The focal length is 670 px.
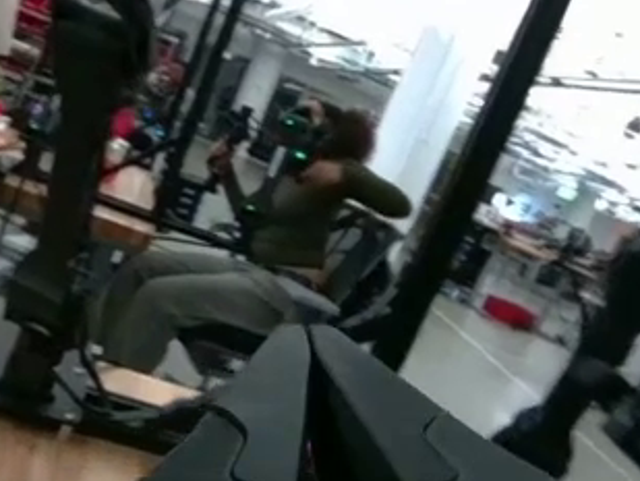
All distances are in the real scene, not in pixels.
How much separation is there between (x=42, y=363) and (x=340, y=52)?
15.682 ft

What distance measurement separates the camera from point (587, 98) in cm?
502.3

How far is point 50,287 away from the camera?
2.115ft

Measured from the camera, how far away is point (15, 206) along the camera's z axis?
1568 millimetres

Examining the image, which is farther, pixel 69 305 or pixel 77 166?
pixel 69 305

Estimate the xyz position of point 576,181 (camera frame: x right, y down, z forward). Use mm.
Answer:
(1859, -432, 5092)

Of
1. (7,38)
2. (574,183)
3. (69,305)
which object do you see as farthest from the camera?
(574,183)

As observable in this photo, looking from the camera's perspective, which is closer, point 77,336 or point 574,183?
point 77,336

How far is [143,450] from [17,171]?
114.8cm

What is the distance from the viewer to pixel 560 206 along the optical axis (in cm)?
512.0

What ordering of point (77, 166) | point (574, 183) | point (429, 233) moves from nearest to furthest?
point (77, 166) → point (429, 233) → point (574, 183)

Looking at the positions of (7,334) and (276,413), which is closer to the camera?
(276,413)

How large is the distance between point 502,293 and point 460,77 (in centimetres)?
171.9

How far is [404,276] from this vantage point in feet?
2.473

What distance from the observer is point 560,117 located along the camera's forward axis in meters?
5.068

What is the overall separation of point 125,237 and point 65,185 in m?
0.960

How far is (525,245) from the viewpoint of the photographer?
5282 millimetres

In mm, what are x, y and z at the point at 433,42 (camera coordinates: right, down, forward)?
(795, -1407, 4862)

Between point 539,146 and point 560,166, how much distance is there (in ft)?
0.697

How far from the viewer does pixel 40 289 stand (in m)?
0.646

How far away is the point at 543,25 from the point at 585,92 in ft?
15.425

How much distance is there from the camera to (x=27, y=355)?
66.6cm

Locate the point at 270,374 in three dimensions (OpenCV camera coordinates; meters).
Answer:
(-0.006, 0.017, 0.084)
